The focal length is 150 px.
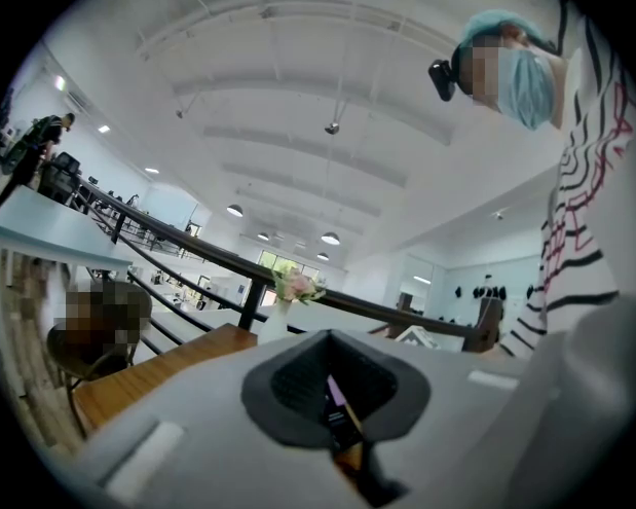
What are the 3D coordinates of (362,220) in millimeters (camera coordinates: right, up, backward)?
(1446, 1118, -4913)

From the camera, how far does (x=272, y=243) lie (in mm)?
6393

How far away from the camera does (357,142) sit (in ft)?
8.969

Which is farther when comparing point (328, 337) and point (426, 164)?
point (426, 164)

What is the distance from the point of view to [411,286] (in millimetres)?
3746

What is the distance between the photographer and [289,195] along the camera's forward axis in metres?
4.933

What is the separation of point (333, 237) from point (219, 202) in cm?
431.0

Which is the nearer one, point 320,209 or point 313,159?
point 313,159

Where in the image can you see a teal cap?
[496,23]

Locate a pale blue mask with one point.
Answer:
(528,85)

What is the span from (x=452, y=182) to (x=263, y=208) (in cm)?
580.0

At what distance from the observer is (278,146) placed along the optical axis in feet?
11.026

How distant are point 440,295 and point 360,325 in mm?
3147

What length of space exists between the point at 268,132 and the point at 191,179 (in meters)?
2.835

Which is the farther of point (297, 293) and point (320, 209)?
point (320, 209)

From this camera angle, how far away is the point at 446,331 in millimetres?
689

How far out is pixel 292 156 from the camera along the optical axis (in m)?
3.591

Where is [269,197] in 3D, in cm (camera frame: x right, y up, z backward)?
(-174.6, 204.1, -531.3)

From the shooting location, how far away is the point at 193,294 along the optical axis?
4217 mm
